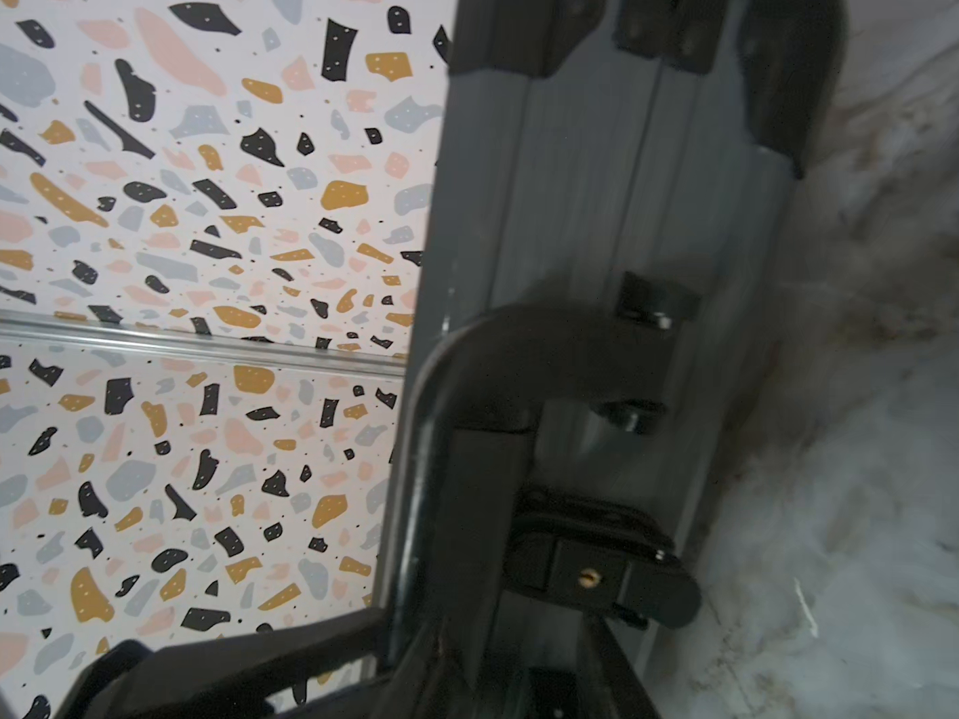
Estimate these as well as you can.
Horizontally, the black latch at <674, 7> is offset from the gripper to the right.
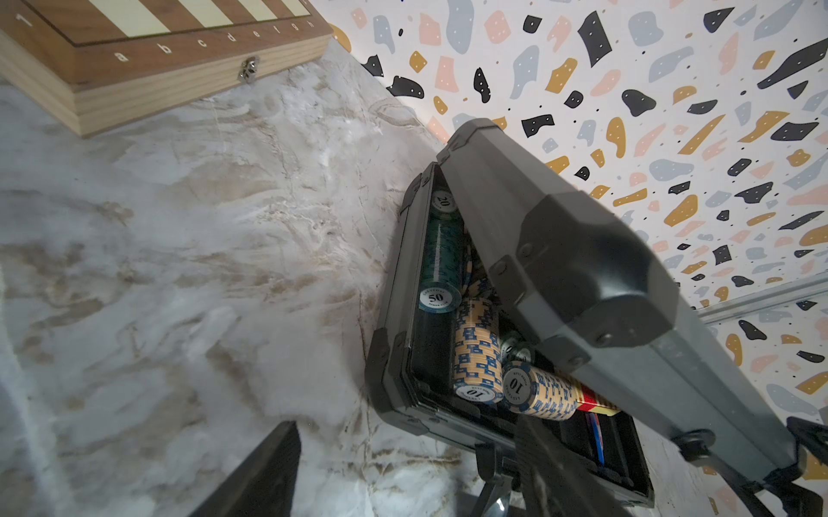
Horizontally, the black corner cap at <599, 277> is offset from the gripper to the right.
